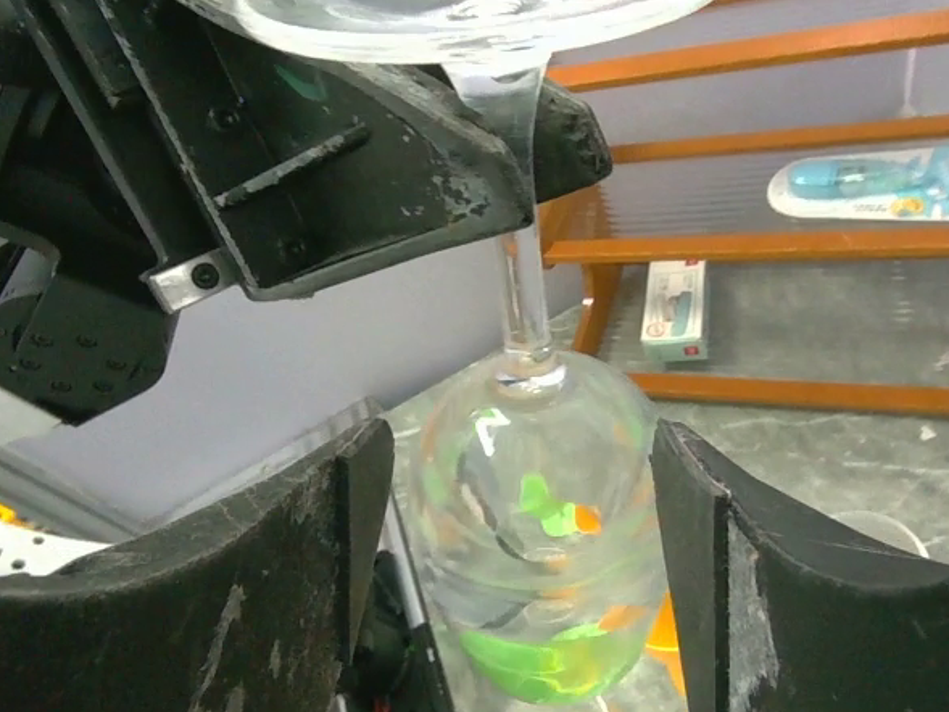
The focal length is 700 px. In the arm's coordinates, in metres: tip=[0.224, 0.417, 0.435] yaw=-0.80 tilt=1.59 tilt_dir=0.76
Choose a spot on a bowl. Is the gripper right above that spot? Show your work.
Bowl: at (540, 477)
Where the gripper would land: (522, 432)
Gap right in the picture ≈ 0.004 m
Gap up in the picture ≈ -0.011 m
Picture right, in the arm's axes = (cos(yaw), sin(yaw)) = (cos(-0.80), sin(-0.80)) = (0.697, -0.717)
Picture up, in the arm's axes = (-sin(yaw), cos(yaw)) = (0.717, 0.697)
Move = gap right × picture right + gap up × picture up = 0.004 × (0.697, -0.717) + (-0.011) × (0.717, 0.697) = (-0.005, -0.011) m
New position = tip + move = (0.224, 0.417) + (-0.005, -0.011) = (0.219, 0.406) m
Length of the move = √((-0.005)² + (-0.011)²) = 0.012 m
Lined up (within 0.02 m)? 0.012 < 0.02, so yes
